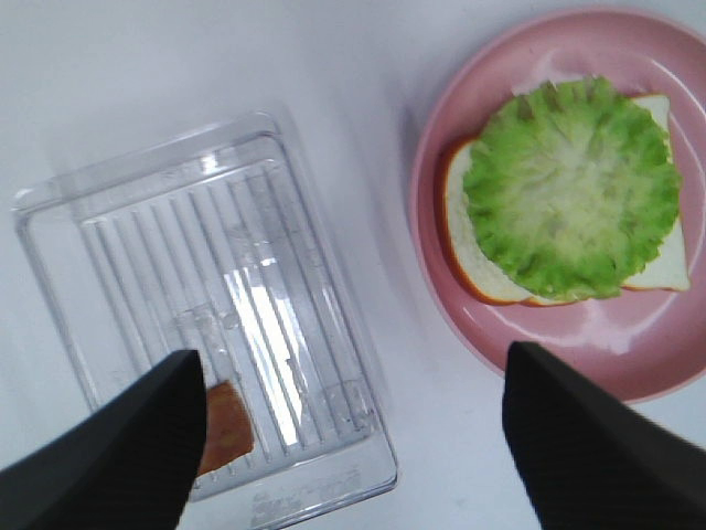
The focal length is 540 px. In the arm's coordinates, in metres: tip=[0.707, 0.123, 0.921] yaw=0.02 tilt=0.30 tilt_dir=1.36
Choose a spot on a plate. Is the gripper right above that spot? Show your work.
Plate: pixel (635, 342)
Where the gripper would land: (320, 271)
Error right in the picture ≈ 0.185 m
Error up in the picture ≈ -0.040 m
Picture right, in the arm's axes = (cos(yaw), sin(yaw)) = (cos(0.02), sin(0.02)) = (1.000, 0.020)
Picture up, in the arm's axes = (-sin(yaw), cos(yaw)) = (-0.020, 1.000)
Move = error right × picture right + error up × picture up = 0.185 × (1.000, 0.020) + (-0.040) × (-0.020, 1.000) = (0.186, -0.036) m
New position = tip + move = (0.707, 0.123) + (0.186, -0.036) = (0.893, 0.087) m
Length of the move = √(0.186² + (-0.036)²) = 0.189 m
Lined up (within 0.02 m)? 0.189 ≥ 0.02, so no
